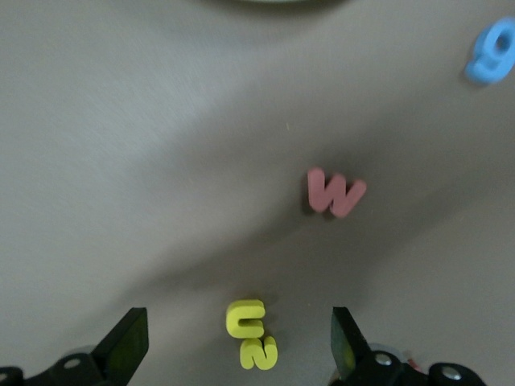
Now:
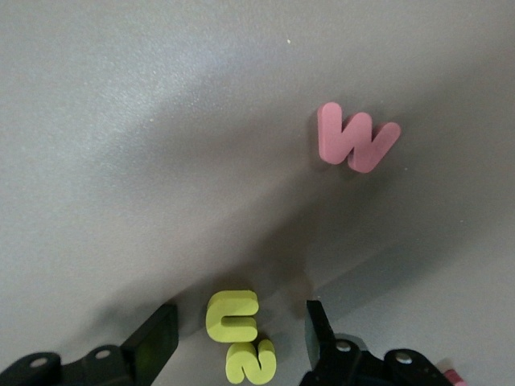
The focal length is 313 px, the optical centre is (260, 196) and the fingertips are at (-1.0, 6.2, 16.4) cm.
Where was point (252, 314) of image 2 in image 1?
[260, 317]
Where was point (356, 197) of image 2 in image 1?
[335, 233]
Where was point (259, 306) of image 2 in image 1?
[265, 312]
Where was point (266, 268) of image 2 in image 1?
[271, 283]
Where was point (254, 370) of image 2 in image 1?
[261, 359]
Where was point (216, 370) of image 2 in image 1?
[232, 358]
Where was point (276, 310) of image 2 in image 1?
[277, 314]
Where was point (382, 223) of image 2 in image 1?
[354, 251]
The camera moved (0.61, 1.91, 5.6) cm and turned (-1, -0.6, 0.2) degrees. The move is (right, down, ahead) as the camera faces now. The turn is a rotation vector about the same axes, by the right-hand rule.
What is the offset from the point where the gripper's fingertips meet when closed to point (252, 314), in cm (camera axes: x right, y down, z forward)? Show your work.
In image 1: (260, 317)
Lens distortion: small
Without the rotation = (260, 317) rotated by (1, 0.6, -0.2) degrees = (264, 311)
Shift in x = 264 - 252 = 12 px
Pixels from centre = 264 - 260 = 4 px
Depth = (focal length · move right - pixels from centre · move ahead) / shift = (313 · 0.61 - 4 · 5.6) / 12 = (190.93 - 22.4) / 12 = 168.53 / 12 = 14.0 cm
Right of the camera = (x - centre x) · depth / focal length = (252 - 260) · 14.0 / 313 = -0.4 cm
Down from the camera = (y - centre y) · depth / focal length = (314 - 196) · 14.0 / 313 = 5.3 cm
From the fingertips = (right, down, depth) - fingertips = (-0.4, 5.3, 14.0) - (-1.0, 6.2, 16.4) = (0.6, -0.9, -2.4) cm
If I closed now, would that point be between the fingertips? maybe
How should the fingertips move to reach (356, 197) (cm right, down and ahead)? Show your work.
In image 1: (335, 233)
Lens distortion: small
Without the rotation = (335, 233) rotated by (1, 0.6, -0.2) degrees = (338, 227)
Shift in y = 227 - 197 = 30 px
Pixels from centre = 227 - 196 = 31 px
Depth = (focal length · move down - pixels from centre · move ahead) / shift = (313 · 1.91 - 31 · 5.6) / 30 = (597.83 - 173.6) / 30 = 424.23 / 30 = 14.1 cm
Right of the camera = (x - centre x) · depth / focal length = (356 - 260) · 14.1 / 313 = 4.3 cm
Down from the camera = (y - centre y) · depth / focal length = (197 - 196) · 14.1 / 313 = 0.0 cm
From the fingertips = (right, down, depth) - fingertips = (4.3, 0.0, 14.1) - (-1.0, 6.2, 16.4) = (5.3, -6.2, -2.3) cm
If I closed now, would that point be between the fingertips? no
